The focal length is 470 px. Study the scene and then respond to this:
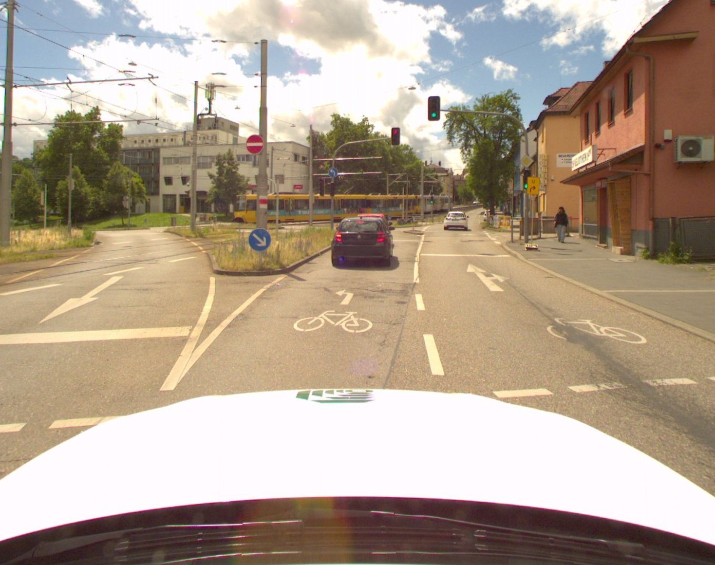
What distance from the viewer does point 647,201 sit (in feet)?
47.7

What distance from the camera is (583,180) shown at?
21339 millimetres

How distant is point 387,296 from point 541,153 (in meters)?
29.8

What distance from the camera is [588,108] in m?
21.8

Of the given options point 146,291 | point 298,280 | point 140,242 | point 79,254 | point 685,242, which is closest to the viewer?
point 146,291

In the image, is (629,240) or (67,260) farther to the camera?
(629,240)

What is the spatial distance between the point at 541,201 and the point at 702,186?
25375 millimetres

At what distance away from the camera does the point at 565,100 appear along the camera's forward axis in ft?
113

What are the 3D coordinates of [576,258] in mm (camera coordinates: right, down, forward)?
(6628, -786, 14983)

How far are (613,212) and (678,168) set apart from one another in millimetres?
2958

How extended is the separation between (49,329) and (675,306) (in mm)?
9192

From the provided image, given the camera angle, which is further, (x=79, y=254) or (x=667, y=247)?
(x=79, y=254)

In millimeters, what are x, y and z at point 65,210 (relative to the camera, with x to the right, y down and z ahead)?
(-42955, -10269, 65885)

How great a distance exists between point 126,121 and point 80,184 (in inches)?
2321

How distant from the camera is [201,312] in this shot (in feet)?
24.3

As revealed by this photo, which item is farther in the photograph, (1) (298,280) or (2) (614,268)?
(2) (614,268)

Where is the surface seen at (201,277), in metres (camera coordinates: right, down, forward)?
(-3.81, -0.14, 11.32)

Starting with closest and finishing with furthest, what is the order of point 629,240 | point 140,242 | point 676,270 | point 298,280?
point 298,280 < point 676,270 < point 629,240 < point 140,242

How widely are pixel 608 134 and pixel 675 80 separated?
459 centimetres

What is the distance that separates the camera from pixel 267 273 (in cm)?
1164

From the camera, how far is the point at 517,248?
59.6ft

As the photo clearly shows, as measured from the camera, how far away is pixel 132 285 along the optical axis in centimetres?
1014

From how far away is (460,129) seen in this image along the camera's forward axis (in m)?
46.9
